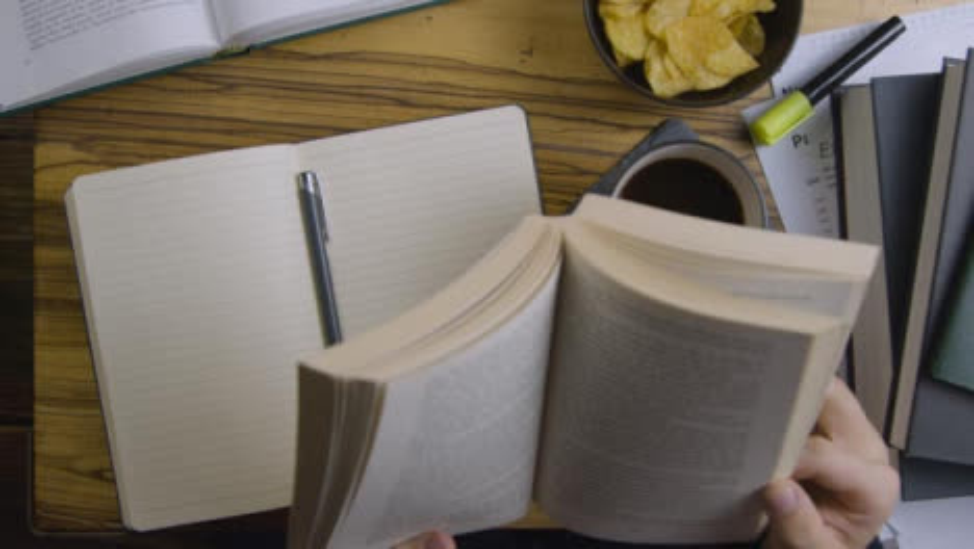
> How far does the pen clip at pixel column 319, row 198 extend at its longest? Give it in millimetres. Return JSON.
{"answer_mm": 44}
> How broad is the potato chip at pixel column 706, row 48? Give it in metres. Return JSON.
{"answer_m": 0.036}
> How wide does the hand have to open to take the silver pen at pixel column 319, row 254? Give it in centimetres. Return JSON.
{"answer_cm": 1.0}
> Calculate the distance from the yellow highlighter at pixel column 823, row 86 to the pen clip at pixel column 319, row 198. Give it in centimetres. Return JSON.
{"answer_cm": 31.9}
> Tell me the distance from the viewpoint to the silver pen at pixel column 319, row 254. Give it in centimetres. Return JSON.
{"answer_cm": 70.8}
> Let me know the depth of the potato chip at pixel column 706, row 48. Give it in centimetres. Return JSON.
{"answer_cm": 68.3}
